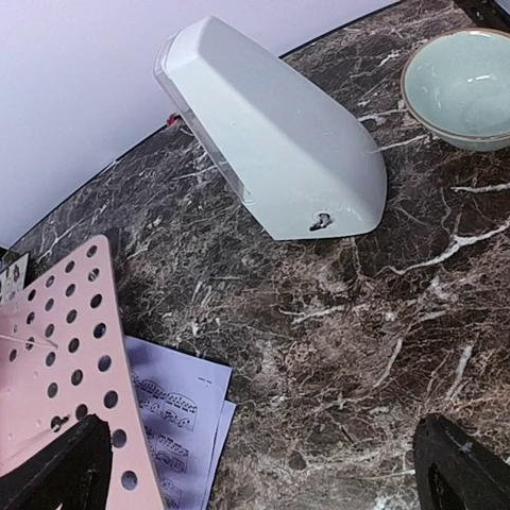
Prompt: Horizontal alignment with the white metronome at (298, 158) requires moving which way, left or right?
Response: right

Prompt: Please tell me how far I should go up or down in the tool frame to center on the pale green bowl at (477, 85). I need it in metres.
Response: up by 0.110 metres

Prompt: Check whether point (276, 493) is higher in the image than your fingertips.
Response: no

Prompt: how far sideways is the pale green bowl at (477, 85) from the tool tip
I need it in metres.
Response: right by 0.181 metres

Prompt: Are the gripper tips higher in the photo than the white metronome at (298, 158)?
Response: no

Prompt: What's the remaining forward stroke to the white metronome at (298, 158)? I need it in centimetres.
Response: roughly 16.8 centimetres

